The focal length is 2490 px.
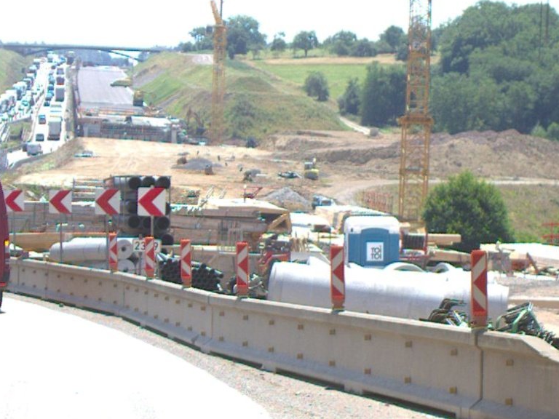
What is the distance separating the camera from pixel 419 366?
80.2 feet

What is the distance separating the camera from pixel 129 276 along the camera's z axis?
46.7m

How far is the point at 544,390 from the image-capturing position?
68.4 feet

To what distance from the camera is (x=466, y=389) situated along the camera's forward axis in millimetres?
22559
